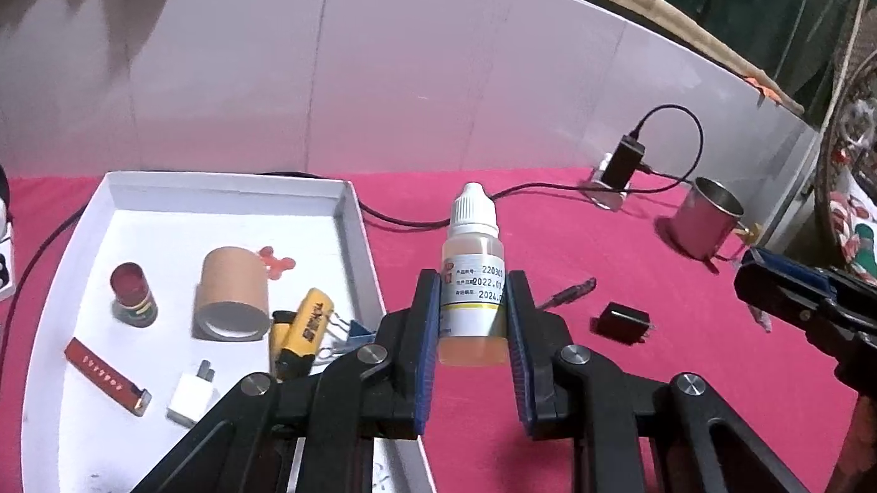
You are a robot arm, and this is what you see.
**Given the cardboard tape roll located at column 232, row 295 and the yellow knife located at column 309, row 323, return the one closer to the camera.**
The cardboard tape roll

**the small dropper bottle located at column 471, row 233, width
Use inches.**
0.8 inches

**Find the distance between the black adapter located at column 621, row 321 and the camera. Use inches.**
12.3 inches

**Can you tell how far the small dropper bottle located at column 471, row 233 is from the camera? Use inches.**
4.7 inches

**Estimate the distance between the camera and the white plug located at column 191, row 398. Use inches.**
6.3 inches

